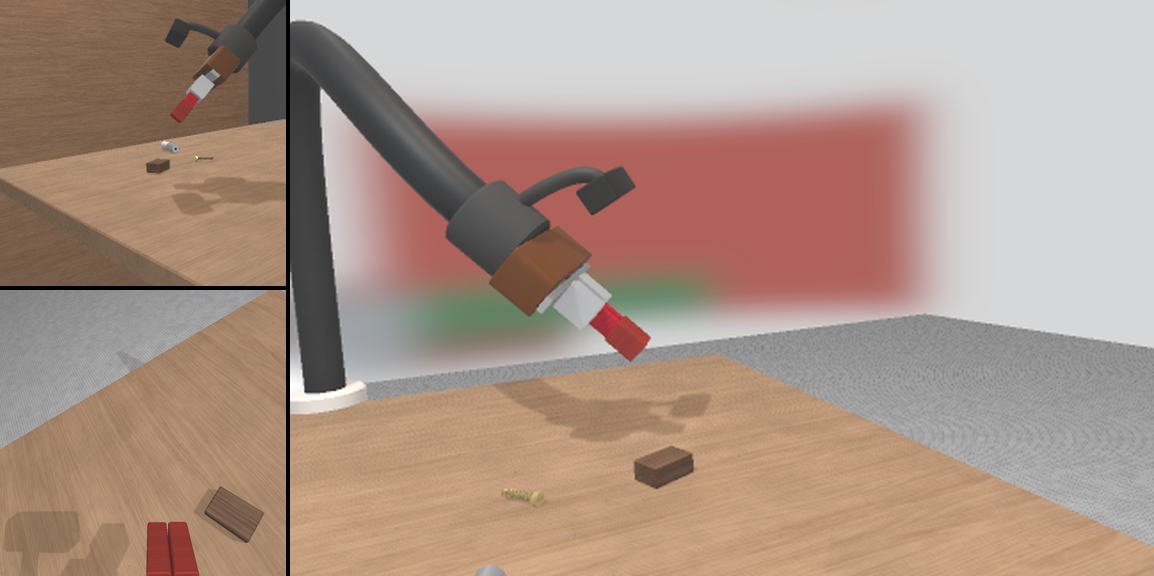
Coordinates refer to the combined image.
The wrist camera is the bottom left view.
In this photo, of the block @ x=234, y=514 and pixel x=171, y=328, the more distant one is pixel x=171, y=328.
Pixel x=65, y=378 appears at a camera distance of 160 centimeters.
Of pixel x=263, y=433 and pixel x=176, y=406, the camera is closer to pixel x=263, y=433.
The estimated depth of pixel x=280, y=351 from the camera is 28 centimeters.
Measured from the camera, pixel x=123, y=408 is 30 centimeters away.
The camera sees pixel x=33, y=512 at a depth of 26 centimeters.
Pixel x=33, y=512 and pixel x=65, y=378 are 148 centimeters apart.
